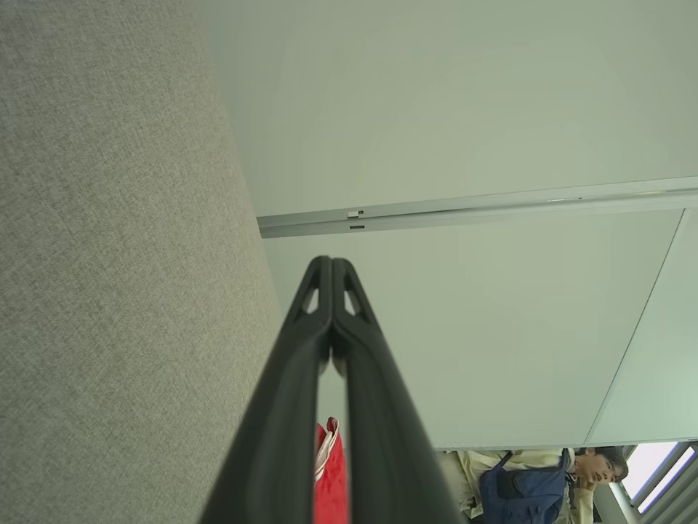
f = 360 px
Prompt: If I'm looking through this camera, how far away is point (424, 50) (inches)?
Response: around 24.1 in

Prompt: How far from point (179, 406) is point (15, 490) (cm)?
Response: around 10.4 cm

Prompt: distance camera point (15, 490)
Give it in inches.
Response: around 4.9 in

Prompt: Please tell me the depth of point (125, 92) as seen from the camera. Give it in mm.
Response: around 185 mm

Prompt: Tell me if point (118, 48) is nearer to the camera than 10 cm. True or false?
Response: false

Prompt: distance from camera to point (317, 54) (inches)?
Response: around 24.4 in

